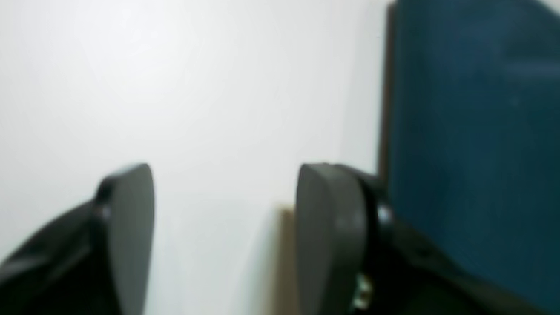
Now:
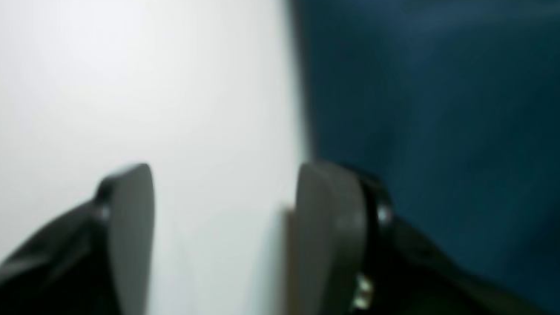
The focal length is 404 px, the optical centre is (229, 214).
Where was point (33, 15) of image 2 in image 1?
[93, 58]
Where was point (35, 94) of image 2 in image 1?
[89, 136]
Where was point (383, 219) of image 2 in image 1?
on the gripper
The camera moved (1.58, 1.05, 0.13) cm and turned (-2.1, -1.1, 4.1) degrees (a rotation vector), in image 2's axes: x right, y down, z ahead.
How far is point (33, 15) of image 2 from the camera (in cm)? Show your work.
In image 1: (93, 58)
Lens distortion: small
Without the rotation = (93, 58) rotated by (2.1, 1.1, -4.1) degrees = (88, 52)
Parallax in x = 88 − 33 = 55 px
Pixels from centre = 88 − 229 = -141 px
Depth = (focal length × move right − pixels from centre × move ahead) / parallax = (404 × 1.58 − (-141) × 0.13) / 55 = (638.32 − (-18.33)) / 55 = 656.65 / 55 = 11.9 cm
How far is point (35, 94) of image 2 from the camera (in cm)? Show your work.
In image 1: (89, 136)
Lens distortion: small
Without the rotation = (89, 136) rotated by (2.1, 1.1, -4.1) degrees = (91, 131)
Parallax in x = 91 − 35 = 56 px
Pixels from centre = 91 − 229 = -138 px
Depth = (focal length × move right − pixels from centre × move ahead) / parallax = (404 × 1.58 − (-138) × 0.13) / 56 = (638.32 − (-17.94)) / 56 = 656.26 / 56 = 11.7 cm
